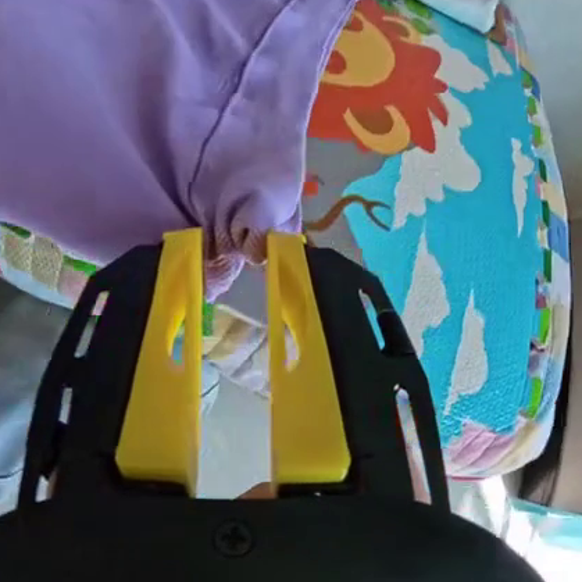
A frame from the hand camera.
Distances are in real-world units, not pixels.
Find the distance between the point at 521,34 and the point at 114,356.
113.0 cm
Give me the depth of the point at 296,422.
7.1 cm
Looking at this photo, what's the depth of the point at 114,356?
7.5 cm
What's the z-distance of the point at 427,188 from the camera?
41.7 cm
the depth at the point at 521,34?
76.3 cm
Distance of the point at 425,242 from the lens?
38.9 cm
